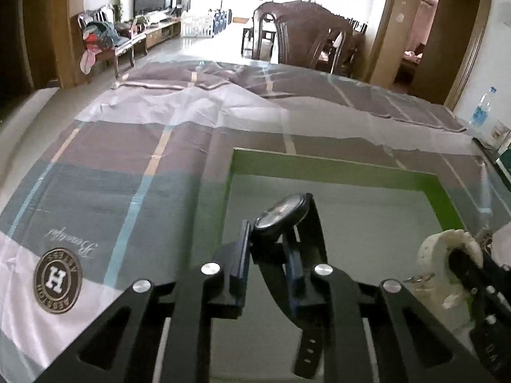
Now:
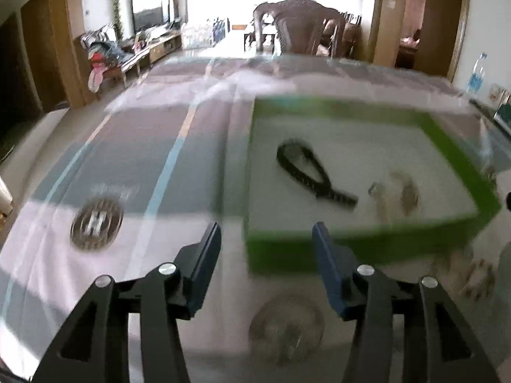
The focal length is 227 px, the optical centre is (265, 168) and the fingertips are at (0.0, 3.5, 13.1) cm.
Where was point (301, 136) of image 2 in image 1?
[287, 190]
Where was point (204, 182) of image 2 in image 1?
[168, 248]
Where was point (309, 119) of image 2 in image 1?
[298, 169]
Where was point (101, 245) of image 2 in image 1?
[64, 306]
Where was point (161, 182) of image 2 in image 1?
[121, 240]
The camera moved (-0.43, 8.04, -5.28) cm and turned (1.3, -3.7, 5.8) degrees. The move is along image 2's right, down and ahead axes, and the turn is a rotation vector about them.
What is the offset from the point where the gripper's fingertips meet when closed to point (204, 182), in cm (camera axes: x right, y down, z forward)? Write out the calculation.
Same point in image 1: (168, 248)
Lens distortion: too large to triangulate
Estimated depth ≈ 26.5 cm
Right of the camera ≈ -7.3 cm
Down from the camera ≈ 1.7 cm
From the fingertips = (right, down, depth) - fingertips = (-7.3, 1.7, 26.5) - (0.0, 3.5, 13.1) = (-7.3, -1.8, 13.4) cm
Would closing now pinch that exact spot? no
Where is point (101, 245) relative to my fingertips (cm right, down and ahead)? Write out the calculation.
Same point in image 1: (64, 306)
Lens distortion: too large to triangulate
Estimated depth ≈ 18.9 cm
Right of the camera ≈ -17.9 cm
Down from the camera ≈ 8.3 cm
From the fingertips = (right, down, depth) - fingertips = (-17.9, 8.3, 18.9) - (0.0, 3.5, 13.1) = (-17.9, 4.8, 5.8) cm
Would closing now pinch that exact spot? no
